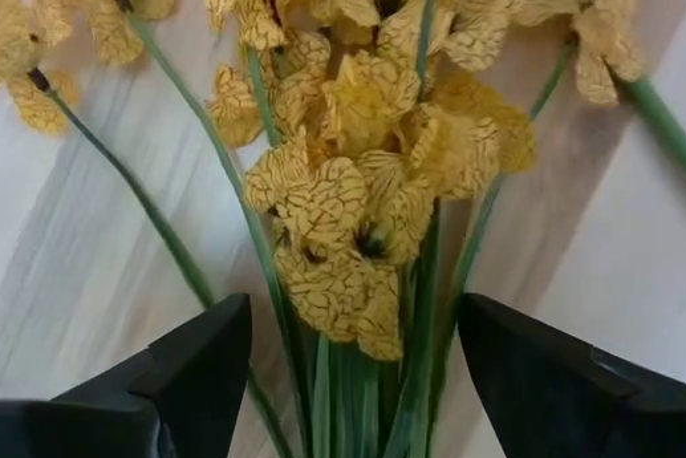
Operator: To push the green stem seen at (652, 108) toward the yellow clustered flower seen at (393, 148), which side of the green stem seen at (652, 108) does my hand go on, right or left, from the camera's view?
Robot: right
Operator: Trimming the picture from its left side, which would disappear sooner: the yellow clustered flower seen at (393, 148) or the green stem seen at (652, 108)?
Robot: the yellow clustered flower
